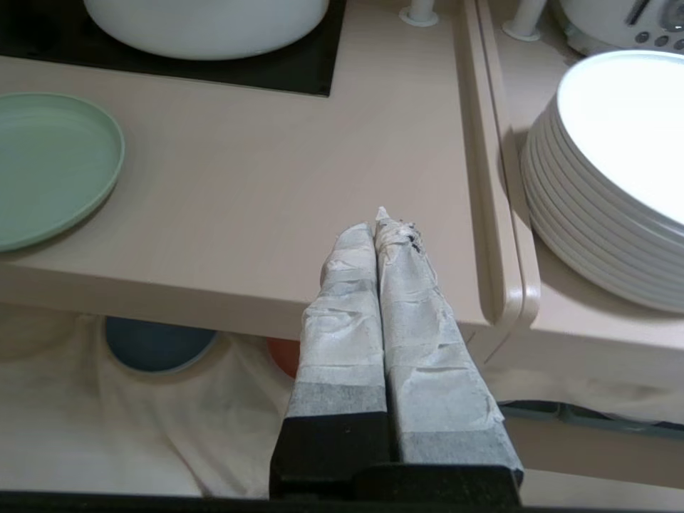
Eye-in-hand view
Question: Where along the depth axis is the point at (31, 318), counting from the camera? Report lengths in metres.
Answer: I'd say 0.765 metres.

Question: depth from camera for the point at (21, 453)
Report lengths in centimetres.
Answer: I'd say 70.7 centimetres.

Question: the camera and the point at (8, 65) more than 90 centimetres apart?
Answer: No

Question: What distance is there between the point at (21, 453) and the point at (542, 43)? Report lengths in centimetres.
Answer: The distance is about 98.6 centimetres.

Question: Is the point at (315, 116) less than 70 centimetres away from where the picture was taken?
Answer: Yes

